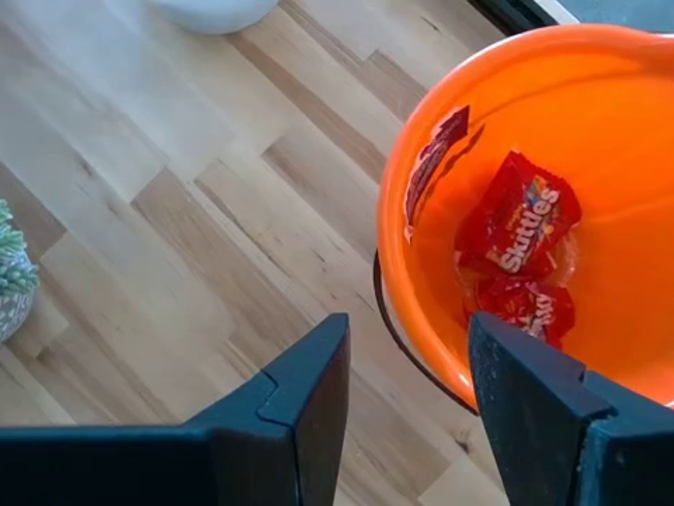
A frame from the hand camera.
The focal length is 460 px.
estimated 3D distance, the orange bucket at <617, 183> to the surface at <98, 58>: 0.365 m
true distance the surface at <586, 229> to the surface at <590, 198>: 0.021 m
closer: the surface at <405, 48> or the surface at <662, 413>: The surface at <662, 413>
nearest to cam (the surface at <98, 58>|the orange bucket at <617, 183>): The orange bucket at <617, 183>
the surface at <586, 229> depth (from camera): 0.281 m
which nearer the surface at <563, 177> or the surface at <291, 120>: The surface at <563, 177>
